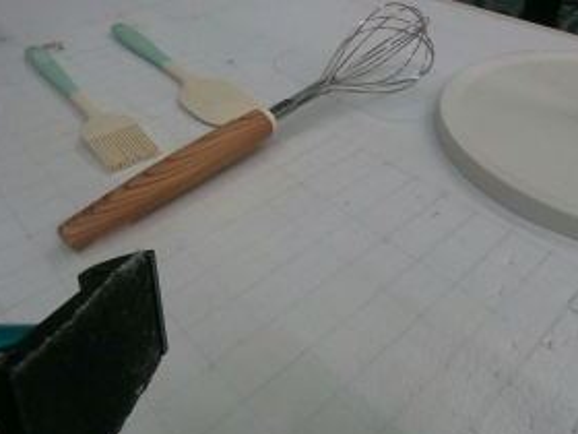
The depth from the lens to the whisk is 360 millimetres.
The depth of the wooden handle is 222 millimetres.
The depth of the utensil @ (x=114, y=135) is 260 millimetres.
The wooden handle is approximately 19 millimetres in width.
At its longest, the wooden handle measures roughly 121 millimetres.
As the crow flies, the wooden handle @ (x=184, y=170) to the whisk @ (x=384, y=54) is 215 millimetres.
